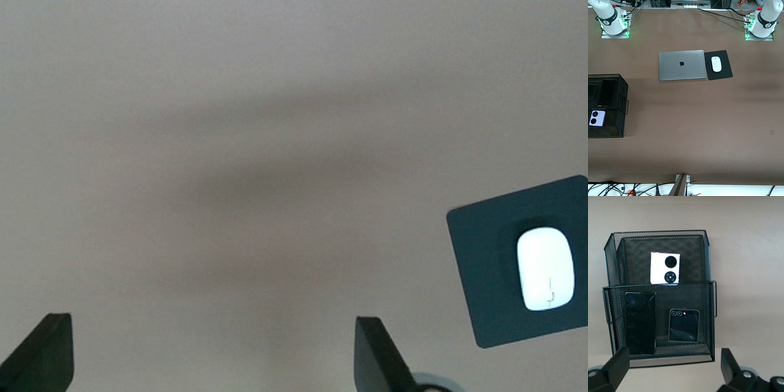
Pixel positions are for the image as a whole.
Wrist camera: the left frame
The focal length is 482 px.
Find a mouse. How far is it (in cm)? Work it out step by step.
Location: (544, 270)
Opposite edges: (518, 272), (572, 264)
Apparent size = √((572 − 518)² + (272 − 264)²) = 55 px
Real size ≈ 6.1 cm
Distance = focal length × real size ÷ apparent size = 482 × 6.1 ÷ 55 = 53.5 cm
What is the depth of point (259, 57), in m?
0.53
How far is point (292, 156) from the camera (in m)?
0.56
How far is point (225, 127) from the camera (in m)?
0.56
